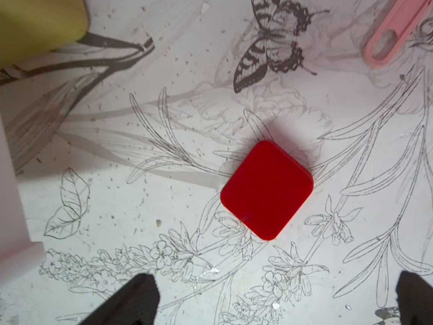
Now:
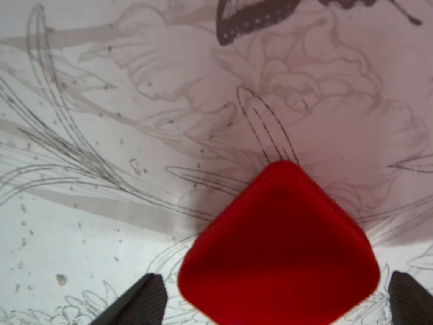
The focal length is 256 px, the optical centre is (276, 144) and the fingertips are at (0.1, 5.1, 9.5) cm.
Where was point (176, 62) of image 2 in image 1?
[217, 102]
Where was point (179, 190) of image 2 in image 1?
[219, 162]
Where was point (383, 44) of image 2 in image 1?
[303, 84]
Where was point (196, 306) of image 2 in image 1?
[228, 209]
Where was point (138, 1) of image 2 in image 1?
[203, 80]
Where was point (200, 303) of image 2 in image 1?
[230, 207]
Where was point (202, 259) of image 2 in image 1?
[231, 182]
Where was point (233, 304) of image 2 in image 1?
[246, 205]
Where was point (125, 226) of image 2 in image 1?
[193, 185]
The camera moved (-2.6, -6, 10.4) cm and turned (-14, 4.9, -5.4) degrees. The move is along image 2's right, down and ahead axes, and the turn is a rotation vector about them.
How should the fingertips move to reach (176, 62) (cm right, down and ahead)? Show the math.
In image 1: (217, 102)
Lens distortion: small, but non-square pixels can throw off triangulation
Depth by eye ≈ 8.9 cm
Right of the camera ≈ -3.5 cm
Down from the camera ≈ -2.7 cm
From the fingertips = (right, down, depth) - fingertips = (-3.5, -2.7, 8.9) - (0.1, 5.1, 9.5) = (-3.6, -7.8, -0.6) cm
Would closing now pinch that exact spot? no
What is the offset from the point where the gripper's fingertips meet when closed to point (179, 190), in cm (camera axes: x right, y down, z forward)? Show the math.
In image 1: (219, 162)
Lens distortion: small
With the camera's turn undone = (219, 162) rotated by (14, -4.9, 5.4) degrees = (196, 92)
Disparity in y = 92 - 190 = -98 px
Pixels from centre = 92 - 144 = -52 px
Depth = (focal length * move down - pixels from centre * move ahead) / disparity = (256 * (-6) - (-52) * 10.4) / (-98) = (-1536 - (-540.8)) / (-98) = -995.2 / (-98) = 10.2 cm
Right of the camera = (x - centre x) * depth / focal length = (179 - 276) * 10.2 / 256 = -3.9 cm
Down from the camera = (y - centre y) * depth / focal length = (190 - 144) * 10.2 / 256 = 1.8 cm
From the fingertips = (right, down, depth) - fingertips = (-3.9, 1.8, 10.2) - (0.1, 5.1, 9.5) = (-4.0, -3.3, 0.7) cm
Would closing now pinch that exact spot? no
